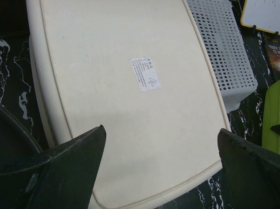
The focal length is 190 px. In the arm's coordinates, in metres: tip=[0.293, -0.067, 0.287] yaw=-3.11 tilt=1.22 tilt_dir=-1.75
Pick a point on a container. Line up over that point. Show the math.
Container: pixel (125, 122)
Where the gripper would land: (126, 140)
Offset right in the image ≈ -0.003 m
Offset up in the image ≈ 0.021 m
Image right, in the arm's axes = (cos(yaw), sin(yaw)) = (cos(-3.11), sin(-3.11)) = (-1.000, -0.032)
Image up, in the arm's axes = (-sin(yaw), cos(yaw)) = (0.032, -1.000)
Move = offset right · image right + offset up · image up = -0.003 · (-1.000, -0.032) + 0.021 · (0.032, -1.000) = (0.004, -0.021) m
Target = tip + move = (0.293, -0.067) + (0.004, -0.021) = (0.297, -0.088) m
Distance to move = √(0.004² + (-0.021)²) = 0.021 m
Lined up already (within 0.02 m)? 0.021 ≥ 0.02, so no
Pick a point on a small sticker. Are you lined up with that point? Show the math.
Small sticker: pixel (145, 74)
Where the gripper would land: (126, 140)
Offset right in the image ≈ 0.020 m
Offset up in the image ≈ 0.088 m
Image right, in the arm's axes = (cos(yaw), sin(yaw)) = (cos(-3.11), sin(-3.11)) = (-1.000, -0.032)
Image up, in the arm's axes = (-sin(yaw), cos(yaw)) = (0.032, -1.000)
Move = offset right · image right + offset up · image up = 0.020 · (-1.000, -0.032) + 0.088 · (0.032, -1.000) = (-0.017, -0.089) m
Target = tip + move = (0.293, -0.067) + (-0.017, -0.089) = (0.276, -0.156) m
Distance to move = √((-0.017)² + (-0.089)²) = 0.091 m
Lined up (within 0.02 m)? 0.091 ≥ 0.02, so no
